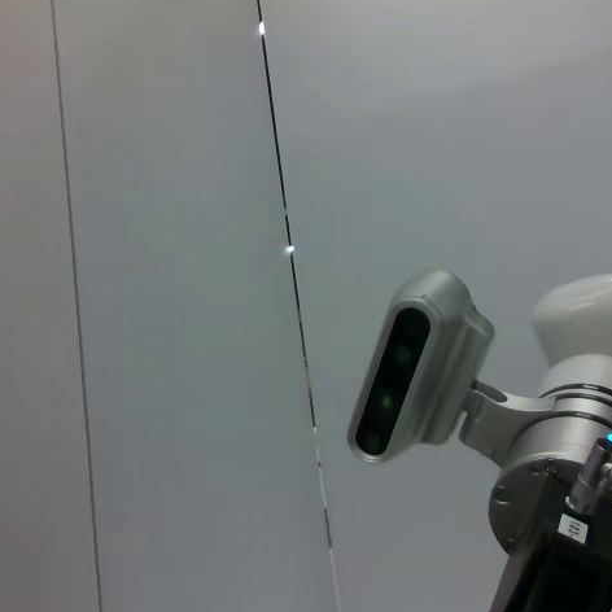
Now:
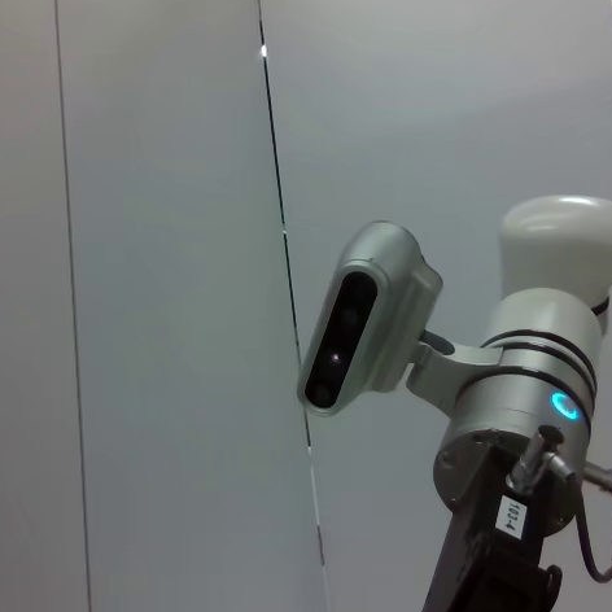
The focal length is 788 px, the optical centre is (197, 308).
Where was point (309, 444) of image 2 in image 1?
[314, 428]
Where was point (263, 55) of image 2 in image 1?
[261, 32]
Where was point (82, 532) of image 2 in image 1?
[88, 525]
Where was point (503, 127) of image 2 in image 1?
[508, 104]
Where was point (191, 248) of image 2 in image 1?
[192, 233]
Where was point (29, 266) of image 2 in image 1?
[28, 256]
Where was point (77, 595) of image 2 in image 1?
[84, 589]
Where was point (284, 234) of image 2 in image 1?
[286, 217]
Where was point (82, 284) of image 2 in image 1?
[82, 273]
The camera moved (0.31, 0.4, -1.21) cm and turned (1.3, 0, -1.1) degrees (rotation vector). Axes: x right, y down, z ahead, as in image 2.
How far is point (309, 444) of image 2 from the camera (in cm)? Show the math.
In image 1: (314, 428)
Lens distortion: small
Without the rotation = (314, 428) rotated by (-1.3, 0, 1.1) degrees = (312, 449)
Parallax in y = 449 − 444 = 5 px, too small to triangulate
Depth ≈ 91.3 cm
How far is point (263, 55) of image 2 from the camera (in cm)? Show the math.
In image 1: (261, 32)
Lens distortion: small
Without the rotation = (261, 32) rotated by (-1.3, 0, 1.1) degrees = (266, 53)
Parallax in x = 266 − 263 = 3 px, too small to triangulate
Depth ≈ 96.9 cm
